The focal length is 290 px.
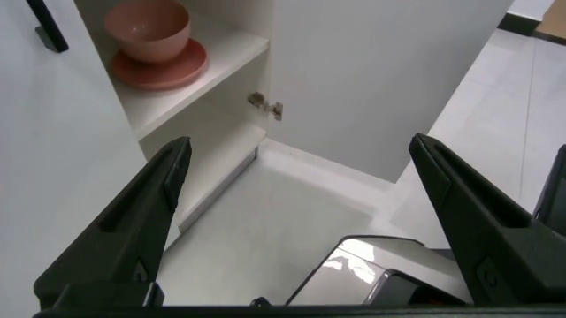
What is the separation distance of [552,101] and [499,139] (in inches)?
17.80

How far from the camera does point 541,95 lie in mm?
1296

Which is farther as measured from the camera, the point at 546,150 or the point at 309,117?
the point at 546,150

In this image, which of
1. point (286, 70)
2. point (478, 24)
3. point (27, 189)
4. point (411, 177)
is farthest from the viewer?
point (411, 177)

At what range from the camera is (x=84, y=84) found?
33.3cm

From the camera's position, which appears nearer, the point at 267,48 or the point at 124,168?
the point at 124,168

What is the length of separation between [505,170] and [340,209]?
62.5 cm

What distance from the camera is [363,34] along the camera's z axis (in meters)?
0.57

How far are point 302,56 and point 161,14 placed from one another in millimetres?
299

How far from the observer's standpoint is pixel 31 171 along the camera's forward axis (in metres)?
0.33

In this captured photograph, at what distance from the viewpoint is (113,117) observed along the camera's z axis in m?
0.39

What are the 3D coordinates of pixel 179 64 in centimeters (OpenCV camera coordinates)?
(-19.7, -19.1, 55.8)

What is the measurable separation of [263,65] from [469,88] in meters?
1.02

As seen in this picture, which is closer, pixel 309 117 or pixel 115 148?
pixel 115 148

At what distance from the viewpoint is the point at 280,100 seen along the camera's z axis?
0.77 metres

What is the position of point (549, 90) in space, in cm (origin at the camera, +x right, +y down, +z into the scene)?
(121.8, -33.5, 132.8)

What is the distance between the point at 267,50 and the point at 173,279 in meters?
0.60

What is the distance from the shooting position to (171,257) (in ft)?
2.44

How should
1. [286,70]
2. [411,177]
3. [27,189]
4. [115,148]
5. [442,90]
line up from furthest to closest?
1. [411,177]
2. [286,70]
3. [442,90]
4. [115,148]
5. [27,189]

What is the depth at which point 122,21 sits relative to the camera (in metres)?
0.54

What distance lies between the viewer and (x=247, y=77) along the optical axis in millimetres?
765

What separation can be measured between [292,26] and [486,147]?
0.89 m

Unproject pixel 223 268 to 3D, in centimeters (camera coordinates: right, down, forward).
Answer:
(-15.0, 26.7, 73.8)
